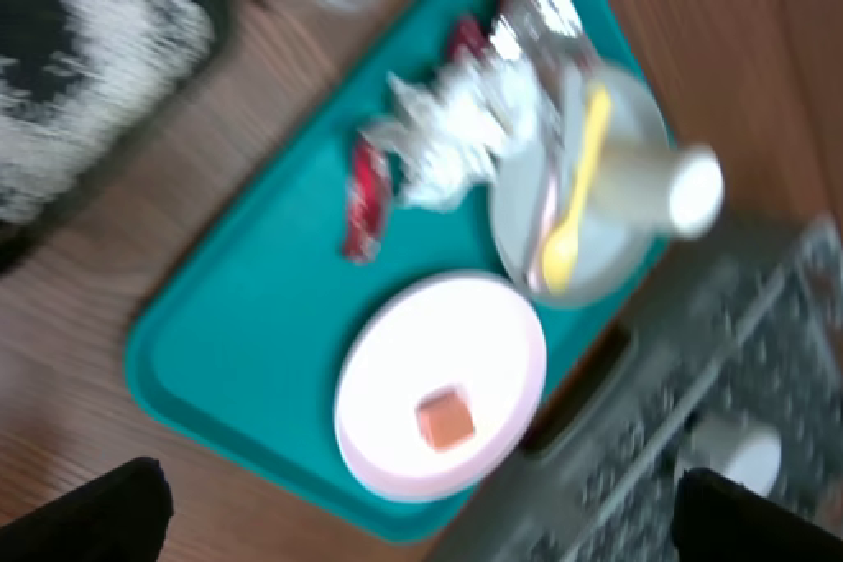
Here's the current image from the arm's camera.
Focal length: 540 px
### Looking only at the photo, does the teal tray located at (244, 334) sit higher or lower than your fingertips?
higher

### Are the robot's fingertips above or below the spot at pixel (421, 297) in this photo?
below

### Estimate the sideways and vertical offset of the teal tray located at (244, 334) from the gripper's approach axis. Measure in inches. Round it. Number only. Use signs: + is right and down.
[-4, 4]

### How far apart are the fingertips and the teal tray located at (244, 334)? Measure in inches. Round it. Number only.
11

